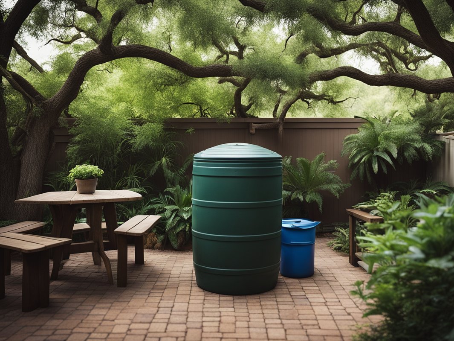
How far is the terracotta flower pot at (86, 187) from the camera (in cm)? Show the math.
Edge pixels: (75, 183), (97, 183)
Real span ≈ 27.1 cm
Apparent span = 97 - 75 = 22 px
Focal length ≈ 420 px
Depth = focal length * real span / apparent span = 420 * 27.1 / 22 = 517.4 cm
